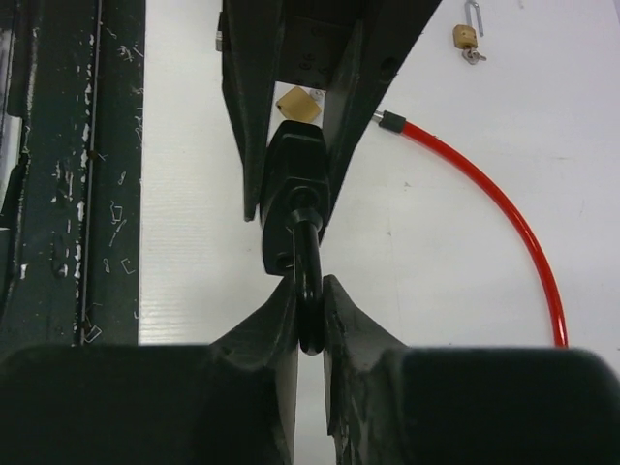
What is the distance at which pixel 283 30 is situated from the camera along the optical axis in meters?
0.164

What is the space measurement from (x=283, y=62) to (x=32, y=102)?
0.853ft

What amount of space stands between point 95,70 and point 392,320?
1.189 ft

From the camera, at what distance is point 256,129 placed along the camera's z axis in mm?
157

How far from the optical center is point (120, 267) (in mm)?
319

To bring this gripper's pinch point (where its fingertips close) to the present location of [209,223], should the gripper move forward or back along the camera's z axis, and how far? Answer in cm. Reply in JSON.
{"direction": "forward", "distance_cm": 19.1}

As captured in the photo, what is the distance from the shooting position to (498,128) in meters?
0.472

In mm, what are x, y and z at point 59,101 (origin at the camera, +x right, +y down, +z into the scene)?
(-219, -117, 324)

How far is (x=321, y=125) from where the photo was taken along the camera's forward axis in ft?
1.288

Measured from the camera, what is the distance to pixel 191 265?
32.7 centimetres

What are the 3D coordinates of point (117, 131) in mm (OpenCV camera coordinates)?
(-175, -94, 337)

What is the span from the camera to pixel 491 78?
1.598 ft

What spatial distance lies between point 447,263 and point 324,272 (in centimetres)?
14.0

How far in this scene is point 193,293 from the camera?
0.323 metres

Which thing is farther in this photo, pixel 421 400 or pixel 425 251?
pixel 425 251

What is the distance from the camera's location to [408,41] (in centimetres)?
14.0

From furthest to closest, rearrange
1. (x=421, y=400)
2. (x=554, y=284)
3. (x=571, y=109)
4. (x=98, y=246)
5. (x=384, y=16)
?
1. (x=571, y=109)
2. (x=554, y=284)
3. (x=98, y=246)
4. (x=384, y=16)
5. (x=421, y=400)

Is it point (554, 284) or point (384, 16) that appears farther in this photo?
point (554, 284)

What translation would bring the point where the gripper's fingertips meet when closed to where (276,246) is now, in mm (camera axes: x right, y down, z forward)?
(-15, -14, 13)

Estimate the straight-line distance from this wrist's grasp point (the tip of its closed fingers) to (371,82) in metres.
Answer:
0.083

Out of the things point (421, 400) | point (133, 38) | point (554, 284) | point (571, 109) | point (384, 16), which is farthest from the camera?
point (571, 109)

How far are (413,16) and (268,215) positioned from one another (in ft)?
0.295

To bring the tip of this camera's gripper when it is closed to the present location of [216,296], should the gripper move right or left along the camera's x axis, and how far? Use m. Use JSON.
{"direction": "left", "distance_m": 0.083}

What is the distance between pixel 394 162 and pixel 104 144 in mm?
284

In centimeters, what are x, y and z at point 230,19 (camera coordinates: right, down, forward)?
(-2.9, -7.6, 13.2)

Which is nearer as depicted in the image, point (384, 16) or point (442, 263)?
point (384, 16)

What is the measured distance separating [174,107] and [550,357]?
37.8cm
